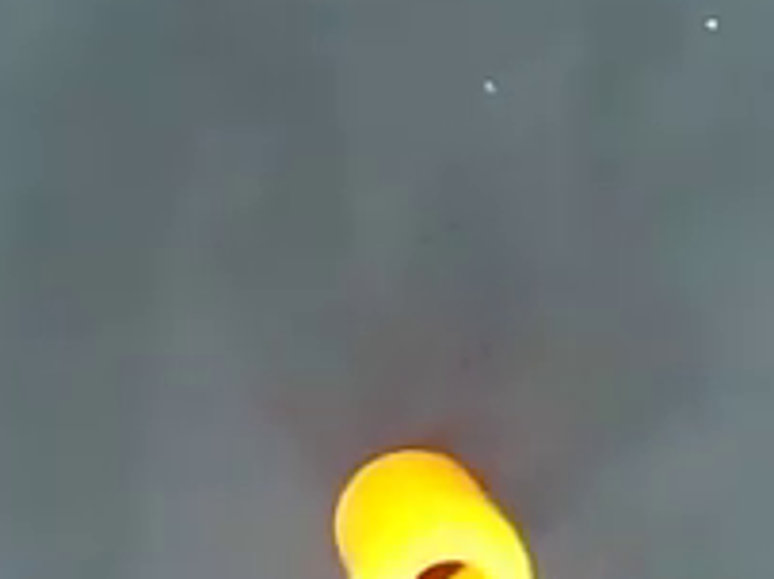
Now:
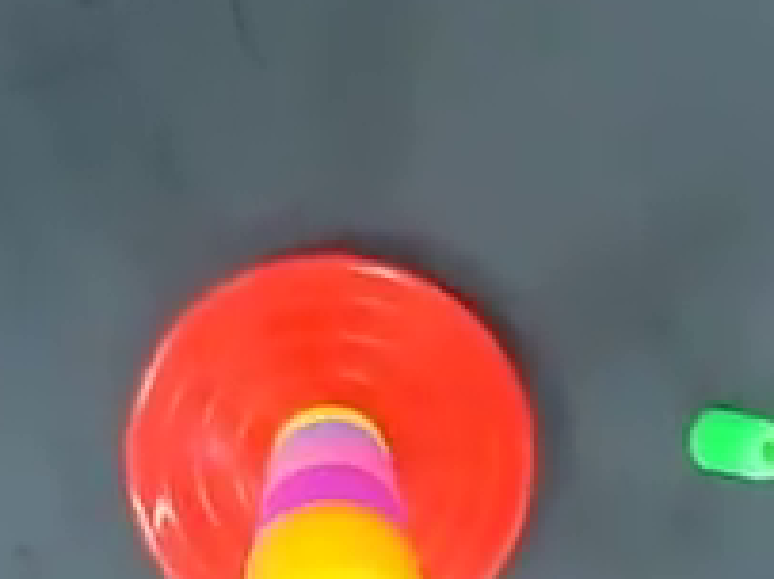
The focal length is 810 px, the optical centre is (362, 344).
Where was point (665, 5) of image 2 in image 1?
[707, 229]
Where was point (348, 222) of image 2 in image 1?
out of view
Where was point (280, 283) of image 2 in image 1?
out of view
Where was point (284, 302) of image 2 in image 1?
out of view
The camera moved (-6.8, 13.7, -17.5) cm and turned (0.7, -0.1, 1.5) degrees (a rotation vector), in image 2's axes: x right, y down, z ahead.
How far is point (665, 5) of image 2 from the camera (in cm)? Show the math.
Same point in image 1: (707, 229)
Lens distortion: too large to triangulate
Depth by eye: about 34.3 cm
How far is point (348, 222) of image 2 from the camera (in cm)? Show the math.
Same point in image 1: out of view, so can't triangulate
Depth by eye: about 34.0 cm
